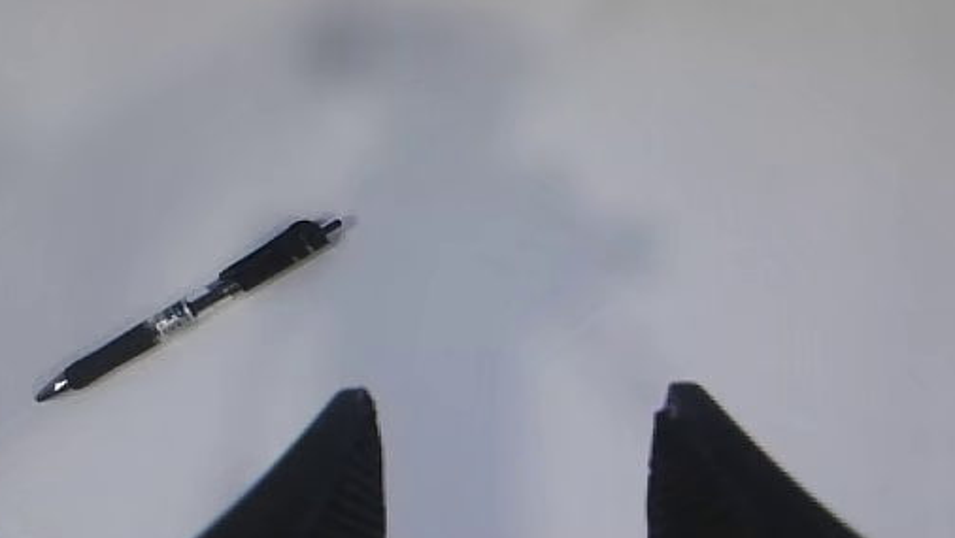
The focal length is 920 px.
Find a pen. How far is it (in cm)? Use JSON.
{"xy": [308, 236], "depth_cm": 41.4}
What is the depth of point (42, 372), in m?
0.413
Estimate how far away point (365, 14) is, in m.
0.451
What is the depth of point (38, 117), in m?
0.444
